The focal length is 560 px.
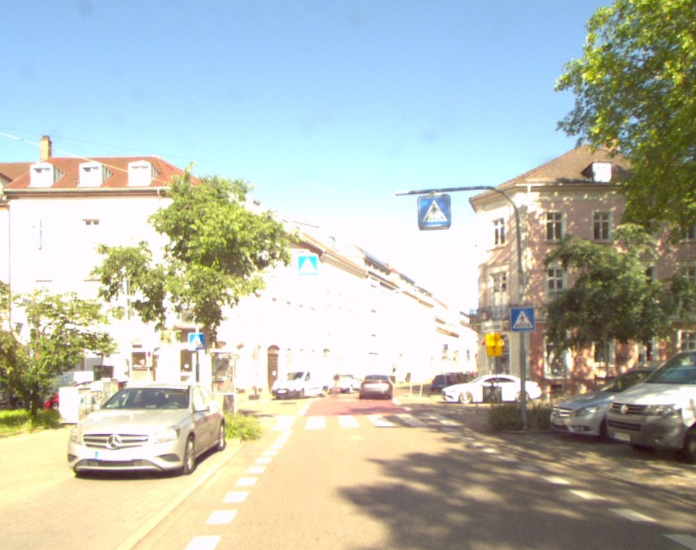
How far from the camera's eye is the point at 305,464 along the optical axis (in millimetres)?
9752

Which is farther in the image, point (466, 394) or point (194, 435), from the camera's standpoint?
point (466, 394)

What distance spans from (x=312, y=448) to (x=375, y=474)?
12.4 ft

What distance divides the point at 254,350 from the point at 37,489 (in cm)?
3042

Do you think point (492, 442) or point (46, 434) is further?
point (46, 434)

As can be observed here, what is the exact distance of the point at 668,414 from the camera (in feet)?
29.2

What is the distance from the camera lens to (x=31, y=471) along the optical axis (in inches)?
351

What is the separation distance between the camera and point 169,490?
7.59 meters

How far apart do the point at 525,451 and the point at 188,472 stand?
6.64m

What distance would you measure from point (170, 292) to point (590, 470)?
29.5 feet

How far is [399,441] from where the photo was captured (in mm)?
12017

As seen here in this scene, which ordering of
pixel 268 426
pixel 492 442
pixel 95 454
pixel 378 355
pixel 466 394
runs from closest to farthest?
pixel 95 454 < pixel 492 442 < pixel 268 426 < pixel 466 394 < pixel 378 355

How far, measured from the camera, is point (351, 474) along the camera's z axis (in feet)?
27.0

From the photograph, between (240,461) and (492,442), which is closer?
(240,461)

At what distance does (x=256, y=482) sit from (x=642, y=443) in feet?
20.7

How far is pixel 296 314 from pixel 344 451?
33.7 m

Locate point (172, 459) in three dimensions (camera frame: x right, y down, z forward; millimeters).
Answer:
(-2554, 2628, 7623)

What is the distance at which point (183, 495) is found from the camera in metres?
7.23

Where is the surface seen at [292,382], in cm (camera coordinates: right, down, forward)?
(-344, 643, 3267)

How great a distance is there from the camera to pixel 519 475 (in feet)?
27.2

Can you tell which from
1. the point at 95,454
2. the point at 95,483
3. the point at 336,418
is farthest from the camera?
the point at 336,418

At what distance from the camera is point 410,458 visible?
965 centimetres

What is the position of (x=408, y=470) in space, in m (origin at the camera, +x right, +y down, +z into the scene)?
(0.95, 3.08, 8.47)
